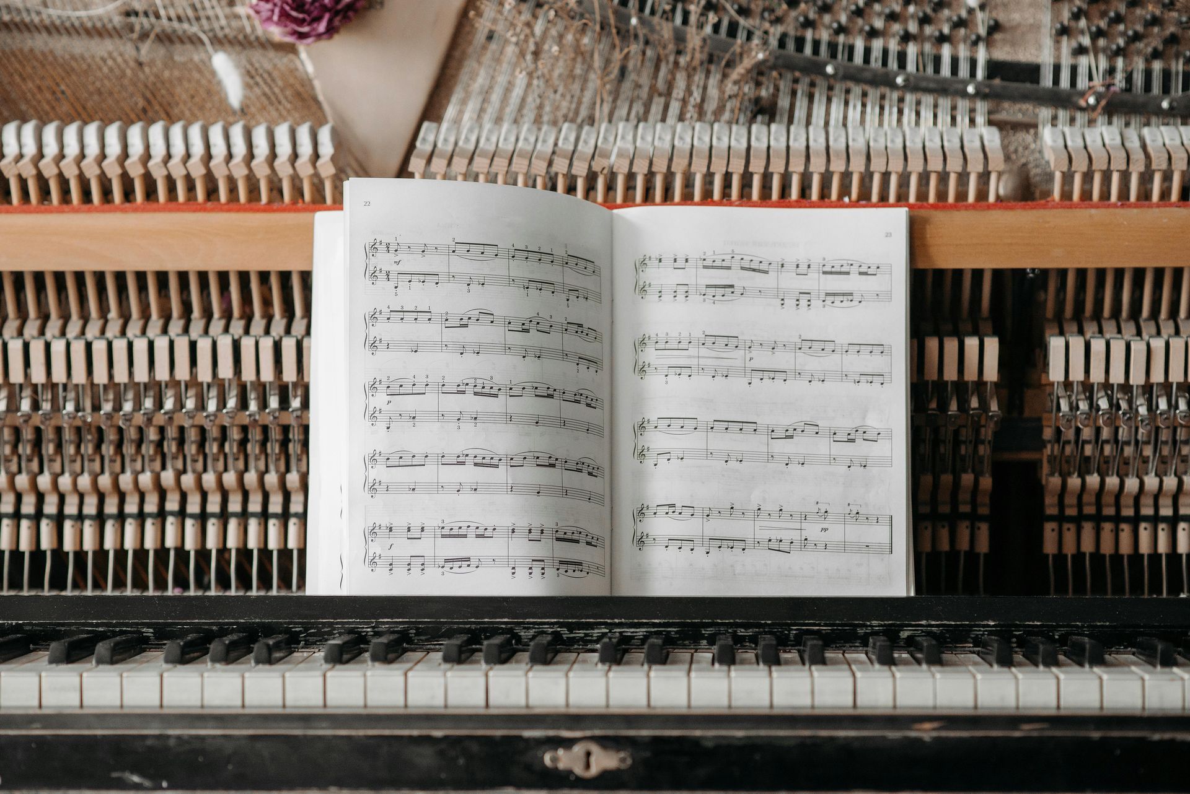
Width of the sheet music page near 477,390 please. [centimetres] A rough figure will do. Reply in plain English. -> The width of the sheet music page near 477,390 is 17cm.
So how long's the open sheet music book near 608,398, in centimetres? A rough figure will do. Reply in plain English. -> From one end to the other, the open sheet music book near 608,398 is roughly 39cm.
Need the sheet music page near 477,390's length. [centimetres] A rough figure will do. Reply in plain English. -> The true length of the sheet music page near 477,390, not its pixel size, is 26cm.
